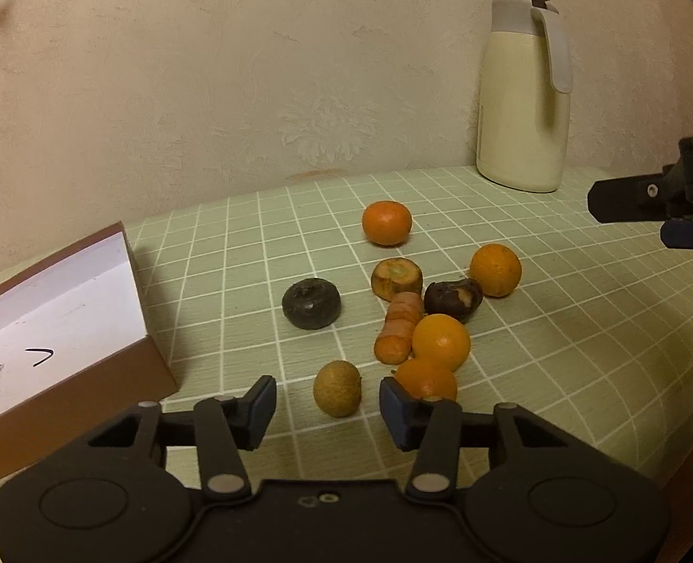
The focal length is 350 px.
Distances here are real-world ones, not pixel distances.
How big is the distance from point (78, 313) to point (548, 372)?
1.240ft

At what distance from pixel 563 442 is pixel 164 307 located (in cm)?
27.7

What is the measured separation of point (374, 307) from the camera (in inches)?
9.59

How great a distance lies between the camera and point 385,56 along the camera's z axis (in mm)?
402

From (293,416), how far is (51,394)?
0.139 m

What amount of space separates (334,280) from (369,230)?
0.057 m

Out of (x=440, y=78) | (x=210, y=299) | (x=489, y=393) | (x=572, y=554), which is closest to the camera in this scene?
(x=572, y=554)

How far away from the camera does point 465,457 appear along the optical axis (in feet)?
0.472

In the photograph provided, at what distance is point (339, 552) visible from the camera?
42 millimetres

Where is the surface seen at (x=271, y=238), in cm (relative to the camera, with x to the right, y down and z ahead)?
(-7.3, -4.3, 33.5)

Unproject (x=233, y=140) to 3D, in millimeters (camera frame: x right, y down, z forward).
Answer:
(-147, -188, 416)

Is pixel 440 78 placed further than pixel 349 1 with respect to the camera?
Yes

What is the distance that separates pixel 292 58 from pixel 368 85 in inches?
4.31

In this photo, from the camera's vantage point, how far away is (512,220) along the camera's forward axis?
0.346 meters

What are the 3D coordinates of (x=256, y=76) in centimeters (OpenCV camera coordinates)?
(-11.0, -26.2, 37.7)

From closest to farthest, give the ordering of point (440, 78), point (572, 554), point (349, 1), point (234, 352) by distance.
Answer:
point (572, 554) → point (234, 352) → point (349, 1) → point (440, 78)

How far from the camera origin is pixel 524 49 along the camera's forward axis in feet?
1.025

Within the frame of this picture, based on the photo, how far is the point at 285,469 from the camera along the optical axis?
148 mm

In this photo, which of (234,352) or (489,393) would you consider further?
(234,352)

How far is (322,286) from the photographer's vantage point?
230 millimetres

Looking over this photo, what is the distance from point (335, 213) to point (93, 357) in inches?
10.69

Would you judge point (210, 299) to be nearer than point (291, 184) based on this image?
Yes

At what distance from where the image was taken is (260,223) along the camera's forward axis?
0.362 m
